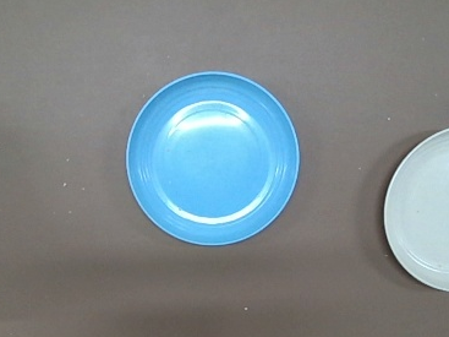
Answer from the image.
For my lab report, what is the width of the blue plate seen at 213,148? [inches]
about 7.9 inches
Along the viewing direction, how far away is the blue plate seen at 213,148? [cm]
about 56.1 centimeters
